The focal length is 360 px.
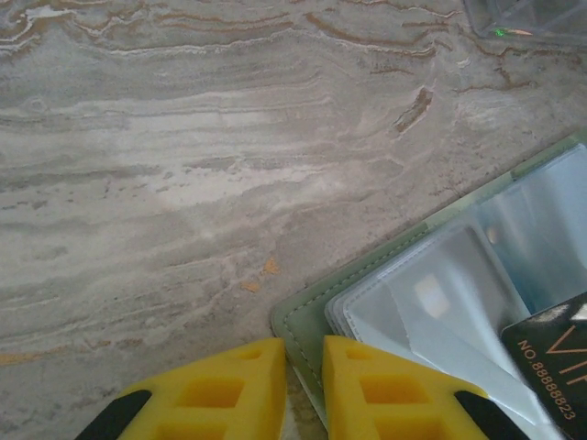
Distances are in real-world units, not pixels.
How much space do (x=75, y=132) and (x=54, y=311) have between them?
4.4 cm

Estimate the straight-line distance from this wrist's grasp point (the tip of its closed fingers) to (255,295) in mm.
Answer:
20

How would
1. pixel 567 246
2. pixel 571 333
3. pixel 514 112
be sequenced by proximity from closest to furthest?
pixel 571 333 < pixel 567 246 < pixel 514 112

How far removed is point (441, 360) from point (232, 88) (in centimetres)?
9.8

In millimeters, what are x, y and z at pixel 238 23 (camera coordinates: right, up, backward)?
(-19, 63, -114)

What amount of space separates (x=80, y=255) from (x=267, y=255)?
0.046 meters

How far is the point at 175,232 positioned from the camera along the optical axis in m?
0.094

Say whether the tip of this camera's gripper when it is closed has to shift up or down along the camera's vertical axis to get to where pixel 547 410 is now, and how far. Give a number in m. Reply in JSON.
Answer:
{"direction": "down", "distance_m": 0.019}

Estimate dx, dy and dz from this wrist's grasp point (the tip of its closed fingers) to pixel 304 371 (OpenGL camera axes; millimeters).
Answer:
(0, -5, -2)

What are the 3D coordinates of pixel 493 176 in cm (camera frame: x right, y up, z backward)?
(7.3, 1.6, -13.3)

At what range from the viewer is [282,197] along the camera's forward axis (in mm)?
105

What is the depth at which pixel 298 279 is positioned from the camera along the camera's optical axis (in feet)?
0.331

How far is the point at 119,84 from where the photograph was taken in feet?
0.320

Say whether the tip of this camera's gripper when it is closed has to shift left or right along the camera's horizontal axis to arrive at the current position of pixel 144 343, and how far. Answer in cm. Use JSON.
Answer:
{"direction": "left", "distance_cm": 3.8}

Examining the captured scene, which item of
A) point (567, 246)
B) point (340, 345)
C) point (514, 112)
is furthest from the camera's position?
point (514, 112)

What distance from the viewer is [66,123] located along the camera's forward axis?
9.1cm

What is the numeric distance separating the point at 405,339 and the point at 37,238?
0.095m

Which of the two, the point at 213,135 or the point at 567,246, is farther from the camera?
the point at 567,246

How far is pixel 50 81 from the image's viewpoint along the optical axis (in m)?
0.092

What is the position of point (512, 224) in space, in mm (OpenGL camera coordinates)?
(74, -1, -124)

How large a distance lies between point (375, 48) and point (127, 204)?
0.100 m

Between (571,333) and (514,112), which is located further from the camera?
(514,112)

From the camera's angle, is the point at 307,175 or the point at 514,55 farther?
the point at 514,55

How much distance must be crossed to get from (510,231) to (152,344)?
0.117 m

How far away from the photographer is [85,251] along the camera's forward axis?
0.086 metres

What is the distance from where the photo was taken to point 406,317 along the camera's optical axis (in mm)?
98

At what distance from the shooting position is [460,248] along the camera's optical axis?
0.370ft
